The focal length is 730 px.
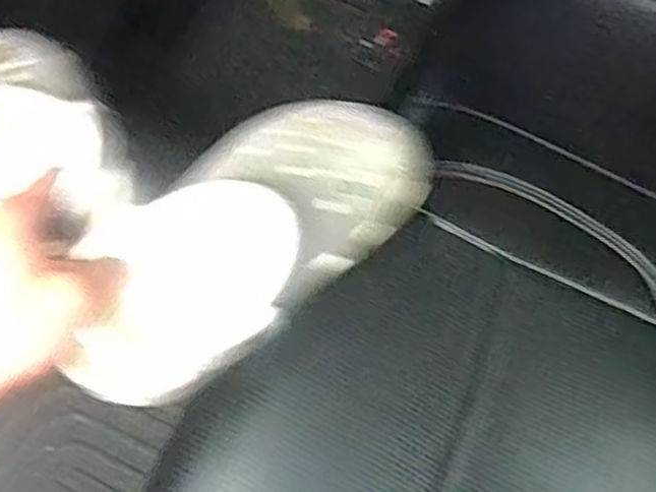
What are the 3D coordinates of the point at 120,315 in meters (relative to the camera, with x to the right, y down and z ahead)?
(-0.118, 0.039, 0.414)

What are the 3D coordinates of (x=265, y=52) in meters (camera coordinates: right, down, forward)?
(-0.099, -0.308, 1.161)

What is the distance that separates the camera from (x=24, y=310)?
1.156 feet

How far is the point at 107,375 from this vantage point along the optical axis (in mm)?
386

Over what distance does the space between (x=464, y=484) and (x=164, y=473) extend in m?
0.22

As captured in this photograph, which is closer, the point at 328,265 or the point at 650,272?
the point at 328,265

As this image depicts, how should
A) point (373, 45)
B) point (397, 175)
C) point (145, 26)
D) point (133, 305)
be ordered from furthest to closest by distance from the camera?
point (373, 45) > point (145, 26) > point (397, 175) > point (133, 305)

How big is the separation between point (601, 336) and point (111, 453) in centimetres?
58.4

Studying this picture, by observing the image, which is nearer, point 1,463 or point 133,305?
point 133,305

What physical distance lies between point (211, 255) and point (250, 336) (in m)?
0.05

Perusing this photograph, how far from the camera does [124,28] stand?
2.557 ft

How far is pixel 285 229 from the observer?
0.40 metres

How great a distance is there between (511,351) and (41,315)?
1.142 feet

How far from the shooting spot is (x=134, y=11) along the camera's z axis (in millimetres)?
773

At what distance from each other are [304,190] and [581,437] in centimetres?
29.0

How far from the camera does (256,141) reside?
463 millimetres

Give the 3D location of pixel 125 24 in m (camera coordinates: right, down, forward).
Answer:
(-0.215, -0.235, 0.776)

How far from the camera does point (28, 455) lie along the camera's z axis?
83.6 cm

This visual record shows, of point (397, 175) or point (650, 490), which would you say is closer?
point (397, 175)

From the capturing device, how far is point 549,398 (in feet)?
1.82

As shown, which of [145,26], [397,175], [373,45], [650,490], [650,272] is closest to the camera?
[397,175]

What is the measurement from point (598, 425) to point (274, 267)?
306 millimetres

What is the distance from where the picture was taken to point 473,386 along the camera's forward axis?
0.55 meters
